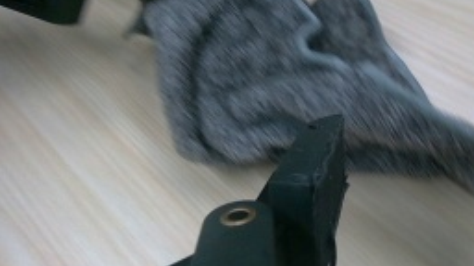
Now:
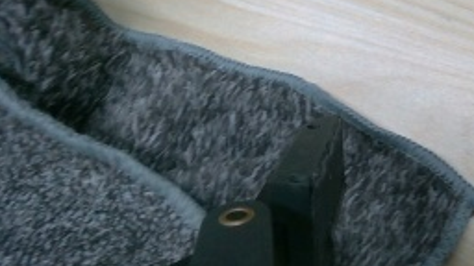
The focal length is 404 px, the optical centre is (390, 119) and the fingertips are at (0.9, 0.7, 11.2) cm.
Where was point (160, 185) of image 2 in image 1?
[376, 202]
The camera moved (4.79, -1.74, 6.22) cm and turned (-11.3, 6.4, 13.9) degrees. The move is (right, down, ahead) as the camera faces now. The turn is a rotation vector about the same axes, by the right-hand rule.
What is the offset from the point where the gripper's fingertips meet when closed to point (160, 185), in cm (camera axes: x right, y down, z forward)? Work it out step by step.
In image 1: (376, 202)
Lens distortion: small
Without the rotation = (376, 202) rotated by (11.3, -6.4, -13.9) degrees = (342, 129)
Parallax in x = 342 - 160 = 182 px
Pixels from centre = 342 - 390 = -48 px
Depth = (focal length · move right - pixels from centre · move ahead) / parallax = (404 · 4.79 - (-48) · 6.22) / 182 = (1935.16 - (-298.56)) / 182 = 2233.72 / 182 = 12.3 cm
Right of the camera = (x - centre x) · depth / focal length = (160 - 390) · 12.3 / 404 = -7.0 cm
Down from the camera = (y - centre y) · depth / focal length = (185 - 119) · 12.3 / 404 = 2.0 cm
From the fingertips = (right, down, depth) - fingertips = (-7.0, 2.0, 12.3) - (0.9, 0.7, 11.2) = (-7.9, 1.3, 1.1) cm
Would closing now pinch that exact spot? no
